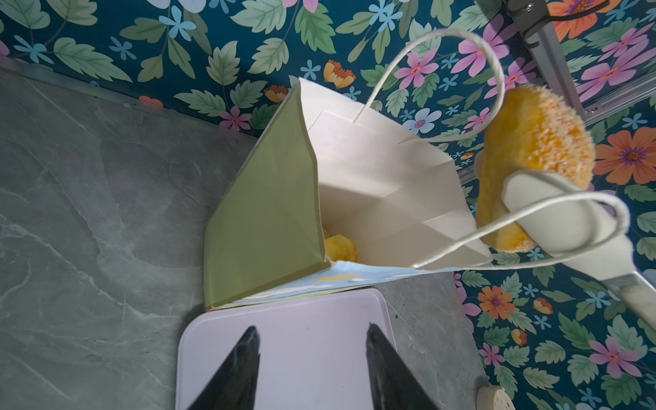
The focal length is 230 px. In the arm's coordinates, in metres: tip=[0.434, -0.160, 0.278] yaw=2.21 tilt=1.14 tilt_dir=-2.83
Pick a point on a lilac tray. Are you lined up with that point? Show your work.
Lilac tray: at (313, 330)
Where the gripper would land if lowered vertically: (187, 356)
Offset right in the image ≈ 0.180 m
Offset up in the image ≈ 0.036 m
Image right, in the arm's axes = (cos(yaw), sin(yaw)) = (cos(2.21), sin(2.21)) = (-0.597, 0.803)
Image up, in the arm's axes = (-sin(yaw), cos(yaw)) = (-0.803, -0.597)
Move = offset right * image right + offset up * image up = 0.180 * (-0.597, 0.803) + 0.036 * (-0.803, -0.597) = (-0.136, 0.123) m
Goal = tip + move = (0.434, -0.160) + (-0.136, 0.123) = (0.298, -0.037) m
Distance to move = sqrt((-0.136)^2 + 0.123^2) = 0.183 m
Lined up (within 0.02 m)? 0.183 >= 0.02, so no
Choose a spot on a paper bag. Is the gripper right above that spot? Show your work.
Paper bag: at (265, 231)
Where the gripper would land if lowered vertically: (187, 356)
Offset right in the image ≈ -0.005 m (measured parallel to the ground, though from here the point appears right of the landing spot)
Offset up in the image ≈ 0.067 m
Image right, in the arm's axes = (cos(yaw), sin(yaw)) = (cos(2.21), sin(2.21)) = (-0.597, 0.803)
Image up, in the arm's axes = (-sin(yaw), cos(yaw)) = (-0.803, -0.597)
Move = offset right * image right + offset up * image up = -0.005 * (-0.597, 0.803) + 0.067 * (-0.803, -0.597) = (-0.051, -0.044) m
Goal = tip + move = (0.434, -0.160) + (-0.051, -0.044) = (0.383, -0.204) m
Distance to move = sqrt((-0.051)^2 + (-0.044)^2) = 0.067 m
Lined up (within 0.02 m)? 0.067 >= 0.02, so no
